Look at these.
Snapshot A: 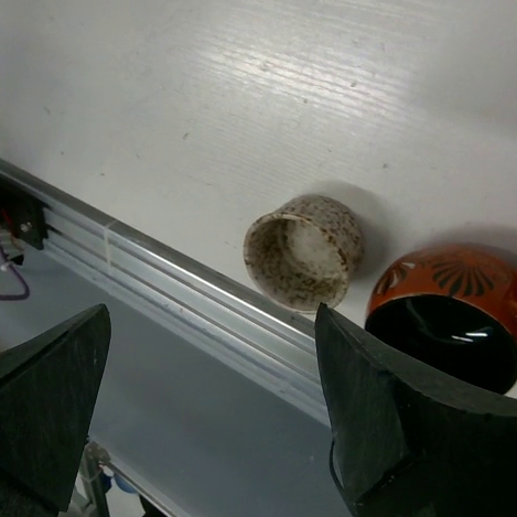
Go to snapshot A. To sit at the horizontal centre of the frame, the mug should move left.
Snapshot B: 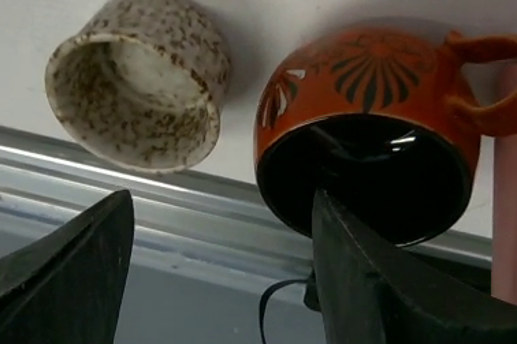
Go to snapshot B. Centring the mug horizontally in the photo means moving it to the left.
